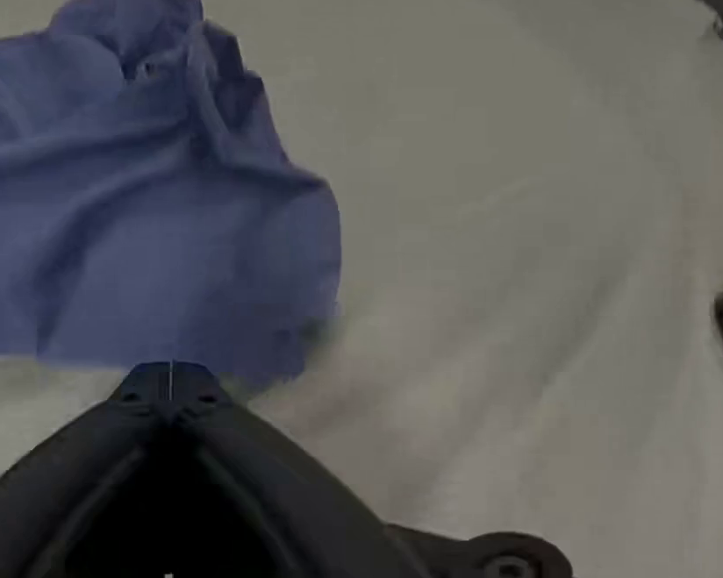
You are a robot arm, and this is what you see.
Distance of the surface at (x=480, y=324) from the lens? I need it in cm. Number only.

24.3

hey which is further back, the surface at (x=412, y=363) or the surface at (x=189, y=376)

surface at (x=412, y=363)

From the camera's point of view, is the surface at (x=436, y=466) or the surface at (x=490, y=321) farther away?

surface at (x=490, y=321)

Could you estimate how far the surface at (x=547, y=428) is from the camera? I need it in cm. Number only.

21.9

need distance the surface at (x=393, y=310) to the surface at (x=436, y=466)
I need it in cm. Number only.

7.5

